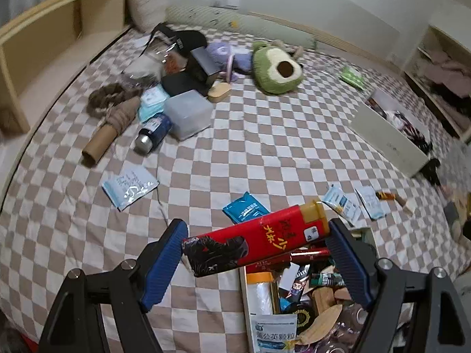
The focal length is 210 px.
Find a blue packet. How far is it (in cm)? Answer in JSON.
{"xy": [245, 210], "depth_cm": 38.1}
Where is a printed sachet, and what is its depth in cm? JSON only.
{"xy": [129, 186], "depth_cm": 33.8}
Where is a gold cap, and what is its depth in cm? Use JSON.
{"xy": [312, 213], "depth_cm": 9.7}
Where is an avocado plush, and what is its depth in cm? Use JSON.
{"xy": [277, 69], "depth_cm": 63.0}
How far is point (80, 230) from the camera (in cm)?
25.5
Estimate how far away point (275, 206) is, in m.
0.418
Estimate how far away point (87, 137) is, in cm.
36.7
